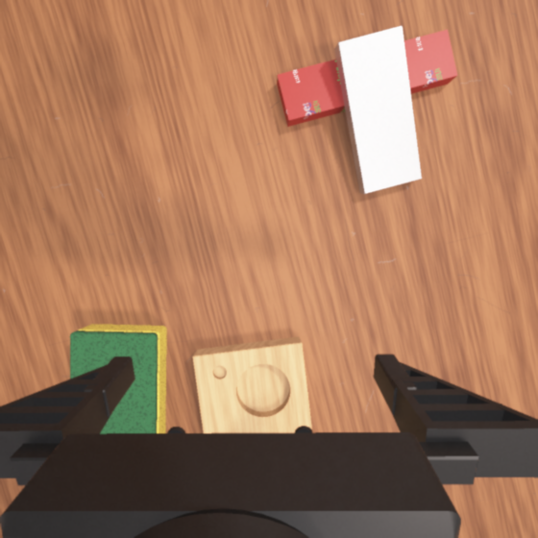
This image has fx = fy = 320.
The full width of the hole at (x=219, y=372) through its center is 10 mm.
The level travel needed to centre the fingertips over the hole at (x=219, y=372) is 45 mm.
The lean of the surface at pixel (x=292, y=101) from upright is 90°.
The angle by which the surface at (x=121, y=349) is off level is 0°.
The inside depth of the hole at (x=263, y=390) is 8 mm.
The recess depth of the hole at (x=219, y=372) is 4 mm.
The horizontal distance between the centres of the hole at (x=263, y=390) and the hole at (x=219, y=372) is 34 mm.
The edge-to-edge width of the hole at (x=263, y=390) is 39 mm.
